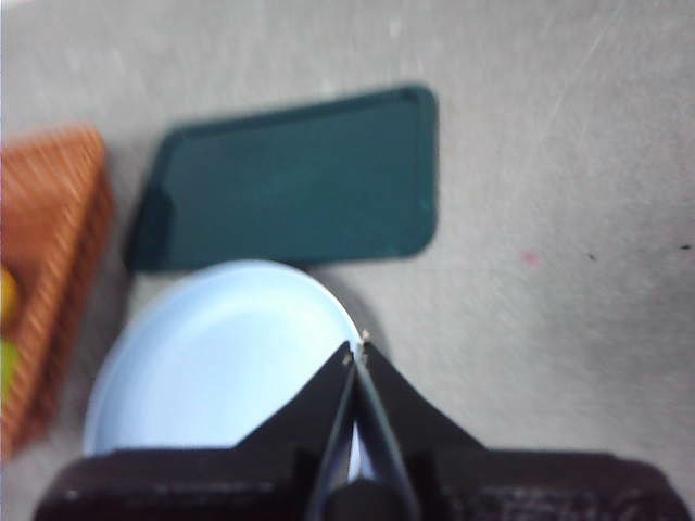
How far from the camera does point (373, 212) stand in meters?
0.368

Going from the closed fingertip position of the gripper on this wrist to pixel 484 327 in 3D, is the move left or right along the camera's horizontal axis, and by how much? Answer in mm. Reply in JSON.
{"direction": "right", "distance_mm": 83}

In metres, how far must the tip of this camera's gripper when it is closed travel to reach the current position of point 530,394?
0.197

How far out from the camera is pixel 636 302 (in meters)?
0.296

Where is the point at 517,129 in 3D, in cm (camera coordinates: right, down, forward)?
(12.1, -9.8, 37.0)

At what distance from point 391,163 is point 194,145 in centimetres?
19.2

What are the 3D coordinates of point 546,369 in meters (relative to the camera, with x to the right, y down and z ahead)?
(0.114, 0.066, 0.295)

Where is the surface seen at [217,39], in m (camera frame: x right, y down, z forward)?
(-0.147, -0.233, 0.522)

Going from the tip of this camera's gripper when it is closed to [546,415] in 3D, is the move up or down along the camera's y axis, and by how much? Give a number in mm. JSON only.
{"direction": "down", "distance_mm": 65}

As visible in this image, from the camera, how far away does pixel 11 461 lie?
373mm

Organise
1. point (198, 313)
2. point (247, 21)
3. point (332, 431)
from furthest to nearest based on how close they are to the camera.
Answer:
point (247, 21) > point (198, 313) > point (332, 431)

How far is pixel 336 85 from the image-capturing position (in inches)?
17.35

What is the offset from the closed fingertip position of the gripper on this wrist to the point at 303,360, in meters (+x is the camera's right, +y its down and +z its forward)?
(-0.036, 0.045, 0.205)

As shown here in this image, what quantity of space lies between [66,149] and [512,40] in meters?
0.390

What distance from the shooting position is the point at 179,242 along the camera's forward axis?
408mm

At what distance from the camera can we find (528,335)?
306 millimetres

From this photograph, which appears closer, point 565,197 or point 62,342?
point 565,197

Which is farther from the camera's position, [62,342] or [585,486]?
[62,342]

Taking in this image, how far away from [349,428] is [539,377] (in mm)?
220

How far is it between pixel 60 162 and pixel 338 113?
0.252 metres

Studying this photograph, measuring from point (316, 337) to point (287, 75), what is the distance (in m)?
0.262

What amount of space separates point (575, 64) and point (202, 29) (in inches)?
15.18

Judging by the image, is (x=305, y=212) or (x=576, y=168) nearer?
(x=576, y=168)

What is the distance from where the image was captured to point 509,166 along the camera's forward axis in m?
0.359

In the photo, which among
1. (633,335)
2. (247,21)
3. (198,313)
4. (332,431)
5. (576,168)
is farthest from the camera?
(247,21)

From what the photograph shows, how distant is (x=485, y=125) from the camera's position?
38.0 cm

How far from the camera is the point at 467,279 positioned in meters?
0.333
